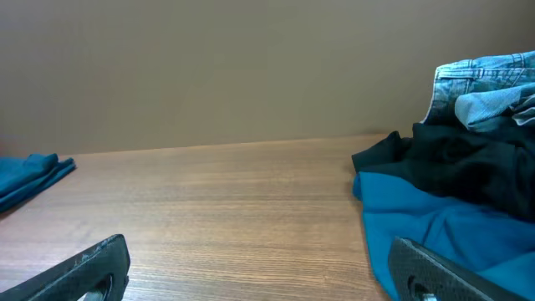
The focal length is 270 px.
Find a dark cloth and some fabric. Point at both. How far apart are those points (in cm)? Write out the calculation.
Dark cloth: pixel (474, 167), depth ≈ 28.9 cm
Fabric: pixel (491, 109), depth ≈ 31.1 cm
Difference in the image plane ≈ 7.5 cm
Depth difference = 31.1 - 28.9 = 2.2 cm
Straight-line distance = sqrt(difference in the image plane^2 + depth difference^2) = sqrt(7.5^2 + 2.2^2) = 7.8 cm
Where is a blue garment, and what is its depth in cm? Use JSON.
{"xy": [483, 239], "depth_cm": 26.9}
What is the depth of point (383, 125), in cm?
58.7
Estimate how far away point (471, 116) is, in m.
0.323
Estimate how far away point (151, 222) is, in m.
0.428
